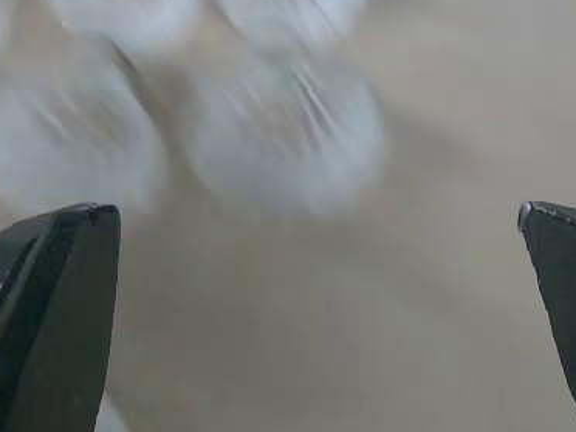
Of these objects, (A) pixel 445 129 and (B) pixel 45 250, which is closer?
(B) pixel 45 250

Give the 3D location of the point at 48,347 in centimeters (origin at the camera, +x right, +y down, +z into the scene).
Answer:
(-2.6, 1.4, 6.6)

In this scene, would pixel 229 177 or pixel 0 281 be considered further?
pixel 229 177

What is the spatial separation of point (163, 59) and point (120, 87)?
0.023 meters

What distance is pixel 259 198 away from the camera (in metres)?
0.208

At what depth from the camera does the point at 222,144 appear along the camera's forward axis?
0.727 ft

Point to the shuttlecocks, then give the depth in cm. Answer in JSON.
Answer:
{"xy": [115, 76], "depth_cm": 24.2}

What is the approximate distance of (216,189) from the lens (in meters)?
0.211

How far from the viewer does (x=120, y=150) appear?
221 mm

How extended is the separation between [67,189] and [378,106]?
0.119m

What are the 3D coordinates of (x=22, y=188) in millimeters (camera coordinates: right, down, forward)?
(-95, -10, 212)

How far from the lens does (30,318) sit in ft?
0.208

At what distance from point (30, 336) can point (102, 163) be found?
0.164m

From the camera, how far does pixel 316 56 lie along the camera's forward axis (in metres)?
0.248

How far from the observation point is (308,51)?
0.249m

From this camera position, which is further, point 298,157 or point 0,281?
point 298,157

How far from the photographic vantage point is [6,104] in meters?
0.234
